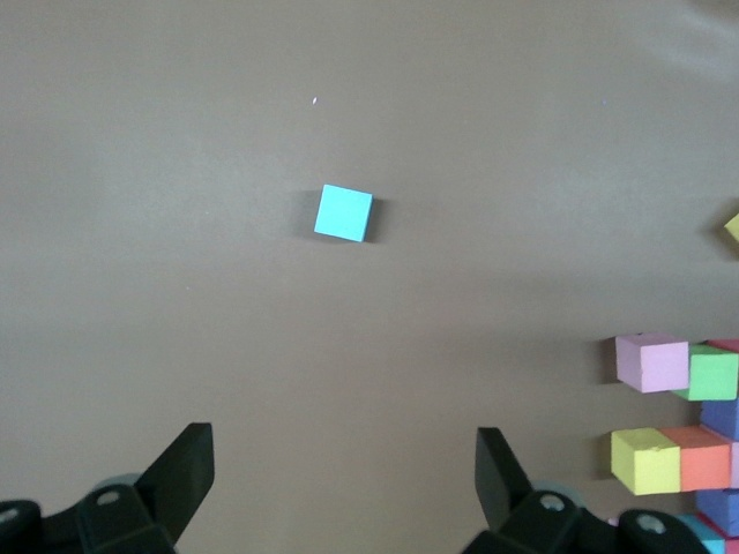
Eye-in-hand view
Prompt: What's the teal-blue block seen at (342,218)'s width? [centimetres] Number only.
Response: 6.0

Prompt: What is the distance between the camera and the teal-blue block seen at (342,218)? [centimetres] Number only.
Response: 54.4

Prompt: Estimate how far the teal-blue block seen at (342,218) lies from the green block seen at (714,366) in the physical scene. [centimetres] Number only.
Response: 50.1

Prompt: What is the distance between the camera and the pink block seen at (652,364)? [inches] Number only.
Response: 22.0

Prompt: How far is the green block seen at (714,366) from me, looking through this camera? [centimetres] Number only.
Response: 55.8

